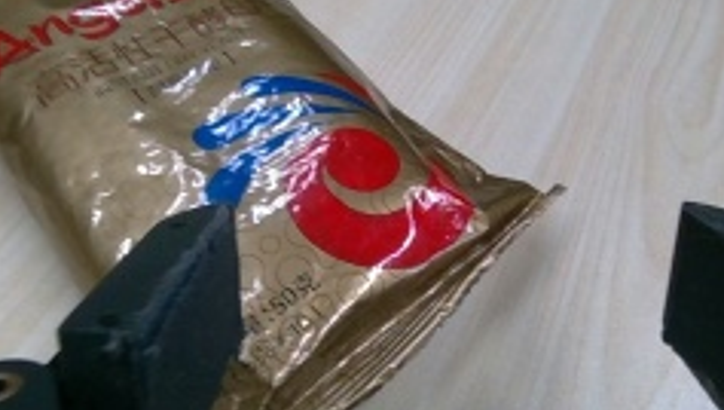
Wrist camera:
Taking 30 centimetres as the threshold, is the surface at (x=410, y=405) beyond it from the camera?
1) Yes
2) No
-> 2
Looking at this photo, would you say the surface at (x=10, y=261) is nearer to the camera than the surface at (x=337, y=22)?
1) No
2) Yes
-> 2
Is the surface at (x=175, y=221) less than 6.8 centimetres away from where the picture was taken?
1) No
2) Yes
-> 1
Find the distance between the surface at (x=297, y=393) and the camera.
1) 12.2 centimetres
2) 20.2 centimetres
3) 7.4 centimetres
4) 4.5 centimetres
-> 1
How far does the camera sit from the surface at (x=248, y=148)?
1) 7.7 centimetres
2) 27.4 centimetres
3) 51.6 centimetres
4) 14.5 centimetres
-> 4
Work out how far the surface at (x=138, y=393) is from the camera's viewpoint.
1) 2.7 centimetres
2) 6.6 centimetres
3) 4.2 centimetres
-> 2
